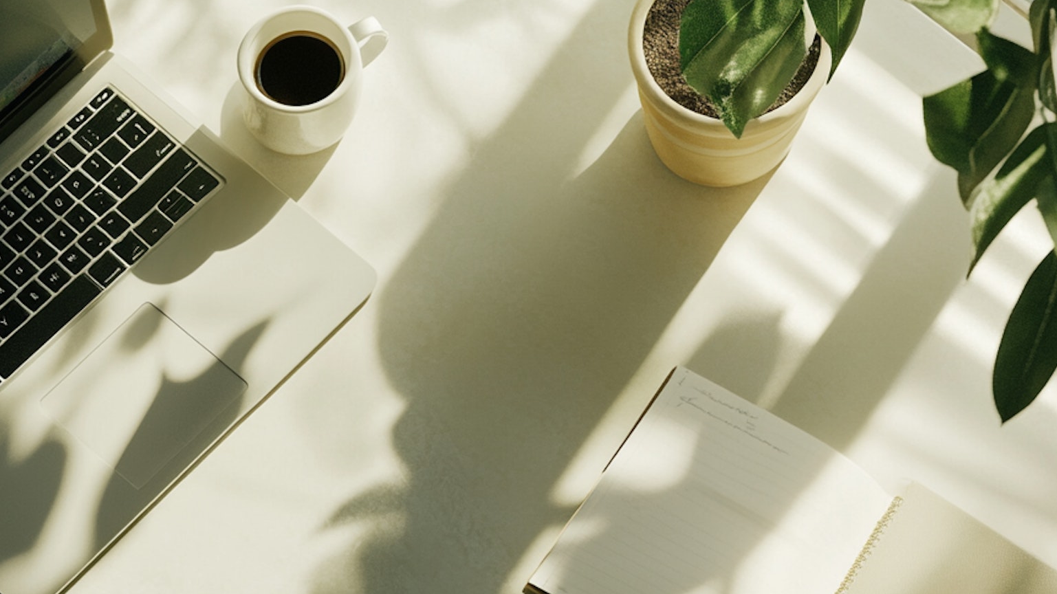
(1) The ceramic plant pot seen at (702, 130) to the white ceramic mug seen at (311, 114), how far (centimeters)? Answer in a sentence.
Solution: That's roughly 24.9 cm.
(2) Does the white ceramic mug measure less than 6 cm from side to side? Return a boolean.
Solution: False
